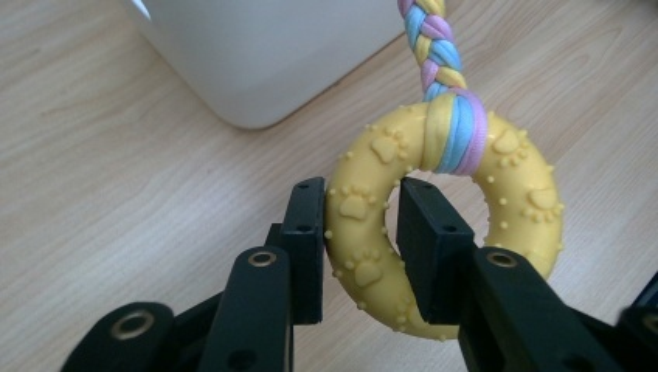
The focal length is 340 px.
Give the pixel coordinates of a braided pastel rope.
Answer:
(433,47)

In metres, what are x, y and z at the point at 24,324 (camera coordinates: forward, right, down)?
(0.197, -0.180, 0.082)

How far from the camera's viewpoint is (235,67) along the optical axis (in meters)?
0.172

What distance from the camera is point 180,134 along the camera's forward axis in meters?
0.244

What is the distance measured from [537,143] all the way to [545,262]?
20.5 centimetres

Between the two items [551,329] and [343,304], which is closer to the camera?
[551,329]

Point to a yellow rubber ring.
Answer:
[506,205]

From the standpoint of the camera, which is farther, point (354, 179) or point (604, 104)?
point (604, 104)

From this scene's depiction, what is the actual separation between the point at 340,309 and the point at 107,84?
0.240 metres

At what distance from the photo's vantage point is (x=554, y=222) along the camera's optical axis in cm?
8.6

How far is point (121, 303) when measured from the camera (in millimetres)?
204

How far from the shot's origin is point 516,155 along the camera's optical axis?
86 millimetres

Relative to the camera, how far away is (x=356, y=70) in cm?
27.0

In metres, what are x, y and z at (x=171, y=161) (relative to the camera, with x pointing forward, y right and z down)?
(0.236, -0.111, -0.017)

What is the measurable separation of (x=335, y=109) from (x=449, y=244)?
198 mm

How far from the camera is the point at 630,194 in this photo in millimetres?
243

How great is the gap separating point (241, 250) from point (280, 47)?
12.5cm

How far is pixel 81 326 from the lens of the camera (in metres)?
0.198

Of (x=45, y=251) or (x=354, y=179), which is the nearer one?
(x=354, y=179)
